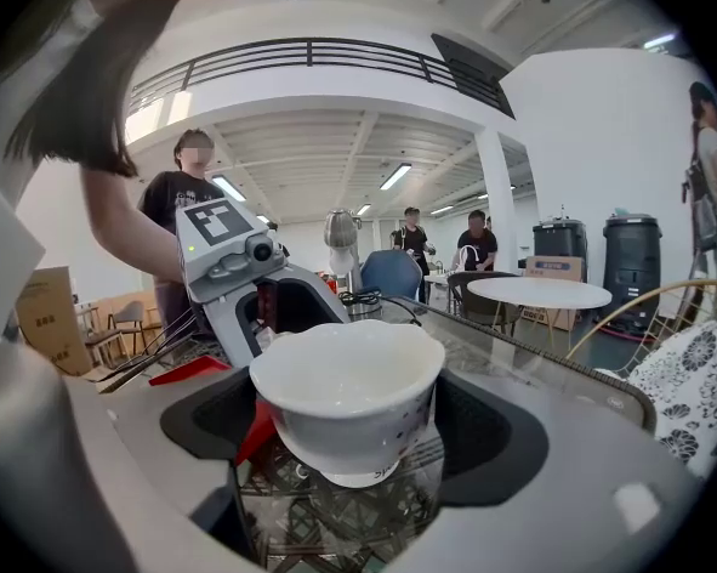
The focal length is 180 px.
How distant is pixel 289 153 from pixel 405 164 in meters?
1.929

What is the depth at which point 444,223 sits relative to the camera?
5149 millimetres

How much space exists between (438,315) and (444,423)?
357mm

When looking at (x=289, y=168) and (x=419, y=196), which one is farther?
(x=419, y=196)

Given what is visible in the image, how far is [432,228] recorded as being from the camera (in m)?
5.223

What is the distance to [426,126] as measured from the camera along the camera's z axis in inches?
81.72

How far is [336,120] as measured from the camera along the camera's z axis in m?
1.850

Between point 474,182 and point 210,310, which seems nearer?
point 210,310

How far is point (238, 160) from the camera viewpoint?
87.47 inches

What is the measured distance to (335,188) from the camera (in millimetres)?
4116

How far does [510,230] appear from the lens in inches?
72.23

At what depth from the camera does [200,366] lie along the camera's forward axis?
0.704 feet

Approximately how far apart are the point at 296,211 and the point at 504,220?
4975 millimetres

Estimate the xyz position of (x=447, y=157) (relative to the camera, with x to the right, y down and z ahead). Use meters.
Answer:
(1.739, -2.472, 2.926)

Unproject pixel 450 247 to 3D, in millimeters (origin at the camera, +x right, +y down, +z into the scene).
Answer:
(2746, -1159, 5107)

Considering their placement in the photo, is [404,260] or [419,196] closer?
[404,260]

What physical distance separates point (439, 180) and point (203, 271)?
5.114 metres

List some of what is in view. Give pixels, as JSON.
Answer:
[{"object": "cup", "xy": [348, 390]}]
